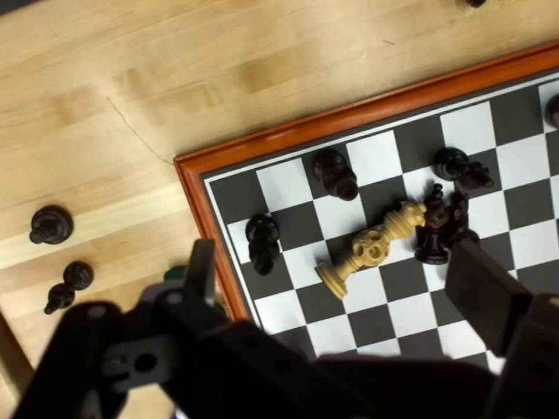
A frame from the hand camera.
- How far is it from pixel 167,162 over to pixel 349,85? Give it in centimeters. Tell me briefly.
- The estimated distance from pixel 349,85 to pixel 167,162 is 16.9 centimeters.
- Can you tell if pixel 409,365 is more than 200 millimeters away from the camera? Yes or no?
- no
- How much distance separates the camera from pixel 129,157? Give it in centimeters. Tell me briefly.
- Pixel 129,157 sits 37.0 centimeters from the camera.
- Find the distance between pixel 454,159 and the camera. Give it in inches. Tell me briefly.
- The range from the camera to pixel 454,159 is 13.9 inches.
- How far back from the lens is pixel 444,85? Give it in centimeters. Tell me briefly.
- The range from the camera to pixel 444,85 is 35.3 centimeters.
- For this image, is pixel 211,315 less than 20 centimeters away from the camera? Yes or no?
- yes
